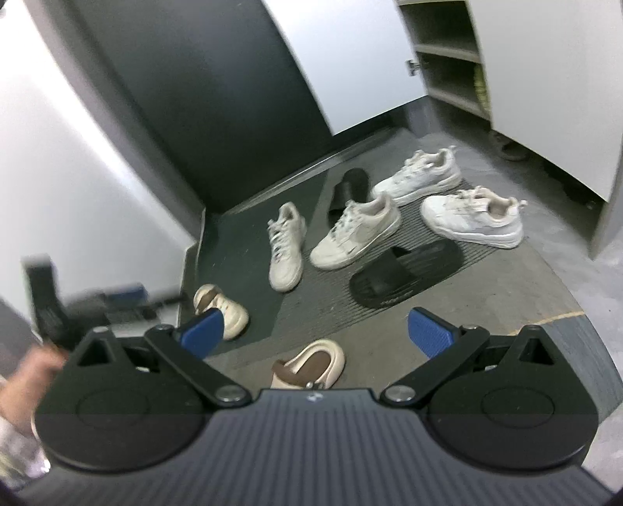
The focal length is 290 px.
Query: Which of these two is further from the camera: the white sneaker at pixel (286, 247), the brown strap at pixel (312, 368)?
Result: the white sneaker
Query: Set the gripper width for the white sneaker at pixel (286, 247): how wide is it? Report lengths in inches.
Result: 3.7 in
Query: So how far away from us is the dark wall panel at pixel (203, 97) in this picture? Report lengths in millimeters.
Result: 939 mm
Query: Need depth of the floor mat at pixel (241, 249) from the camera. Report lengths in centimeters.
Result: 103.9 cm
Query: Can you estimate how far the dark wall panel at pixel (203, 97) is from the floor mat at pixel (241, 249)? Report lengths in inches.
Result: 23.7 in
